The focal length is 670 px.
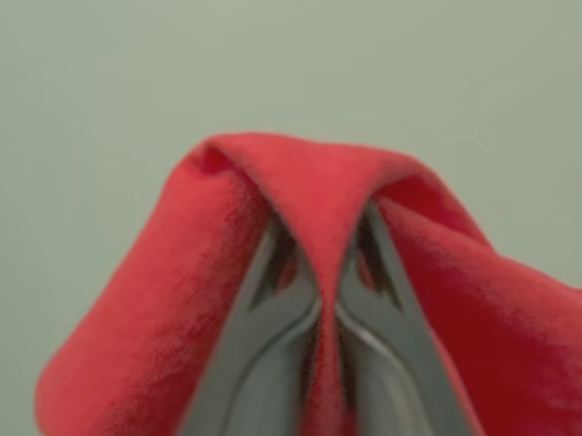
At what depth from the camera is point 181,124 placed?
70.1 centimetres

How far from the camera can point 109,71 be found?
27.70 inches

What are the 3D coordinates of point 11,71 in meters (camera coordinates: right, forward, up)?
(-0.306, 0.724, 0.162)

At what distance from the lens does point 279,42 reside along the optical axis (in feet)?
2.183

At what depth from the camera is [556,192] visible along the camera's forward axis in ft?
2.114

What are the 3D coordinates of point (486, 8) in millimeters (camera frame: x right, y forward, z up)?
(187, 622, 201)

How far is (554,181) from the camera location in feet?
2.109

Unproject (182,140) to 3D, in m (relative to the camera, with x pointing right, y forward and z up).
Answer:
(-0.112, 0.688, 0.081)

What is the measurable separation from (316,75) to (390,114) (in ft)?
0.280

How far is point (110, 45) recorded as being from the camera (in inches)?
27.45

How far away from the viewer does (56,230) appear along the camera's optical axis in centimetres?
75.5

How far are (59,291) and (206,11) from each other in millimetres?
359

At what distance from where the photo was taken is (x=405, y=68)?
648 millimetres

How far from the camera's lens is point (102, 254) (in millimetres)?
748
